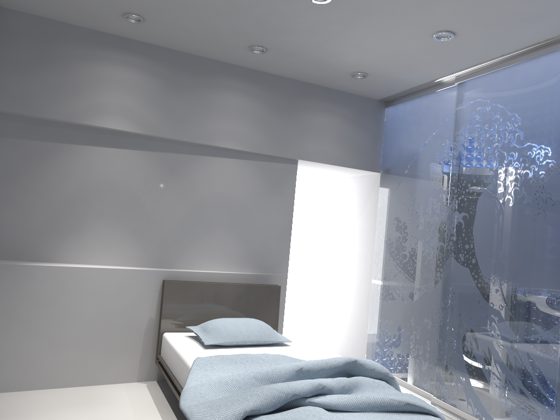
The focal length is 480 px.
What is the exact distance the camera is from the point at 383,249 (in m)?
4.82

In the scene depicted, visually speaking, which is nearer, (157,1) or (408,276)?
(157,1)

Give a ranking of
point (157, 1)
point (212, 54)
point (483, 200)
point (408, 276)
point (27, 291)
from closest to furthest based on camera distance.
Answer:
point (157, 1), point (27, 291), point (483, 200), point (212, 54), point (408, 276)

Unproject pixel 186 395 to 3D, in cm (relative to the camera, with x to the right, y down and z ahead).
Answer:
(-46, 90, 236)

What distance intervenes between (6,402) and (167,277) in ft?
4.55

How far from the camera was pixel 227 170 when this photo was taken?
435 centimetres

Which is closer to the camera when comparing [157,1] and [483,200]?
[157,1]

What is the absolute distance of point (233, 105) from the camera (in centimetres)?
432

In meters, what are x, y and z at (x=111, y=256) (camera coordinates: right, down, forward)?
(-1.37, 0.38, 3.95)

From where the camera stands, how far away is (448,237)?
3989mm

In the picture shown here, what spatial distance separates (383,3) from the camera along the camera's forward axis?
2977mm

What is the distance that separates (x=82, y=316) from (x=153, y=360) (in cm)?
69

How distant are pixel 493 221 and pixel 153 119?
9.14 feet

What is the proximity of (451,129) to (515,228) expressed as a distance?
1.10 metres

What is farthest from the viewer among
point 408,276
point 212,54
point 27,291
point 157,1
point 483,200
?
point 408,276

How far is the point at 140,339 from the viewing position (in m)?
3.89

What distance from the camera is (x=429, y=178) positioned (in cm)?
432

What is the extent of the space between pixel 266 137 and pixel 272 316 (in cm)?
162

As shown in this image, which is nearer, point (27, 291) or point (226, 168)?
point (27, 291)

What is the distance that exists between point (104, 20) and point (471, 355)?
372 cm

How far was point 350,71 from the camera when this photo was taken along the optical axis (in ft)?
13.9

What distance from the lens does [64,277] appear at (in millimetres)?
3599

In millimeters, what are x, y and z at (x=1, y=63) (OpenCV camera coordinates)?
(-2033, -1068, 3539)
